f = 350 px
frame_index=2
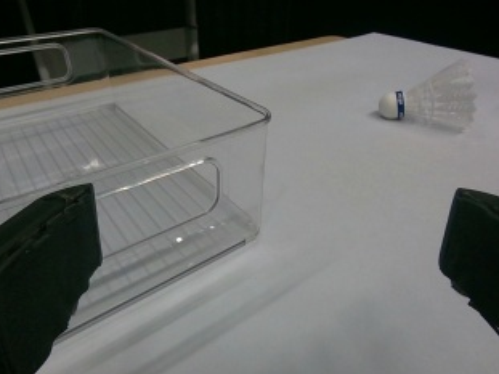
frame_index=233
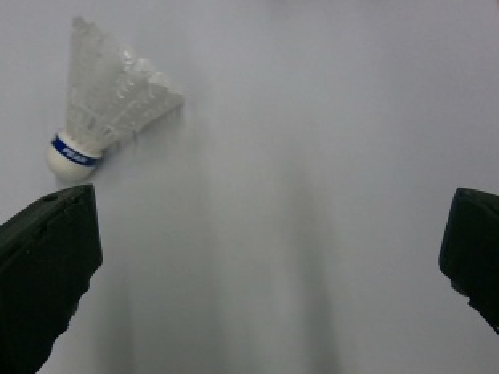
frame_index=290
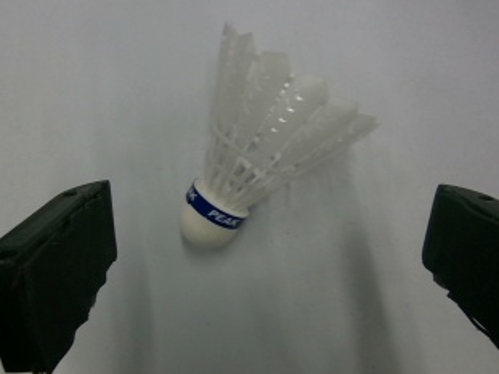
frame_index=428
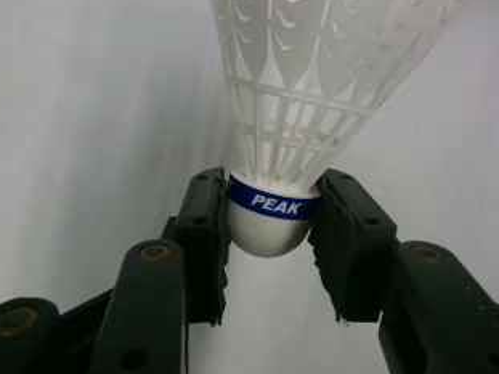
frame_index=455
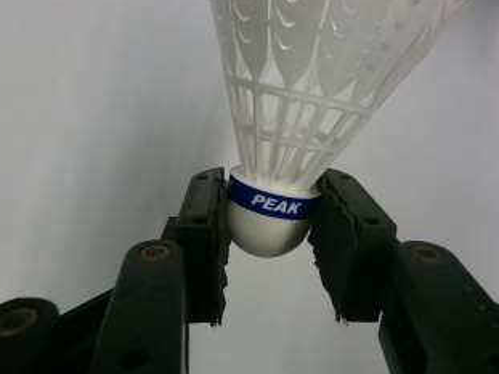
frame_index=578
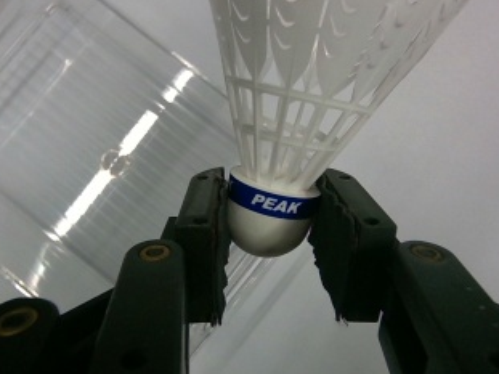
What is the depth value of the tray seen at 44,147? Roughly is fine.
It's about 268 millimetres away.
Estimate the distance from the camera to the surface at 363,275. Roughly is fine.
Depth: 76 millimetres.
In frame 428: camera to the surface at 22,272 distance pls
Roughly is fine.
Somewhere near 181 millimetres.
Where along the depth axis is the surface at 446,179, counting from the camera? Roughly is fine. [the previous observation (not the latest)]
I'd say 242 millimetres.
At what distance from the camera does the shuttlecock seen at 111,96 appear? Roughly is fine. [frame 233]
Looks like 162 millimetres.
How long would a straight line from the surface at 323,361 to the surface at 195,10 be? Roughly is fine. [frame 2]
Just about 1784 millimetres.
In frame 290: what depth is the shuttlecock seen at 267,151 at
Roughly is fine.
115 millimetres, roughly.
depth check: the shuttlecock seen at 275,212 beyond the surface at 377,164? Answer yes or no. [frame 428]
no
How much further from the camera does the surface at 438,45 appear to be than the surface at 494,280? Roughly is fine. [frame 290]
That's about 79 millimetres.
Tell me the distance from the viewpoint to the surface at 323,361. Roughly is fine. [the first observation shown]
Approximately 152 millimetres.
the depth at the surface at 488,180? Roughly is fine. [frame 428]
Somewhere near 189 millimetres.
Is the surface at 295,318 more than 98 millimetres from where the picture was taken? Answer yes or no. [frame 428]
yes
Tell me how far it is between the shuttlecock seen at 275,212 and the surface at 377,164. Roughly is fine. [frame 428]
It's about 123 millimetres.
